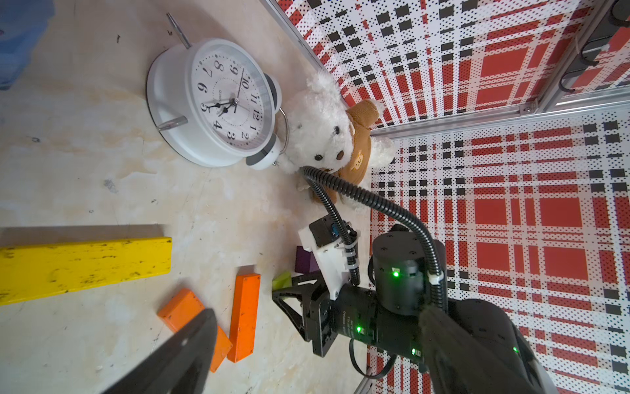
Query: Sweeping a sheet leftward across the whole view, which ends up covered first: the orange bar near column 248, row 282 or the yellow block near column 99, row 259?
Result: the orange bar
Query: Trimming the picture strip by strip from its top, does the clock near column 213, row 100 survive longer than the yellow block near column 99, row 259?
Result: no
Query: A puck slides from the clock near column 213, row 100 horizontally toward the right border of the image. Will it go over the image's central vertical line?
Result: yes
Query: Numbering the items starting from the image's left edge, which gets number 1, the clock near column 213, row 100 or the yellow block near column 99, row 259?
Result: the yellow block
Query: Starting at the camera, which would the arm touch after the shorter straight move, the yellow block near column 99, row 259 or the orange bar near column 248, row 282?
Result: the yellow block
